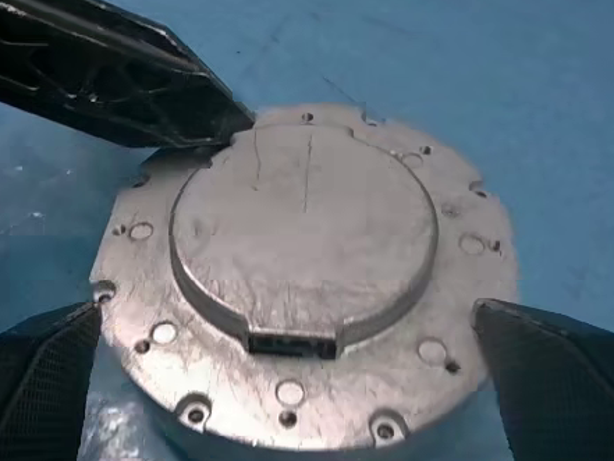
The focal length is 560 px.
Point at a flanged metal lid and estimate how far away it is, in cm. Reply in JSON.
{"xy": [290, 277], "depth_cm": 10.9}
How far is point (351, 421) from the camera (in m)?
0.097
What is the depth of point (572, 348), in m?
0.076
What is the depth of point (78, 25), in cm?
11.7
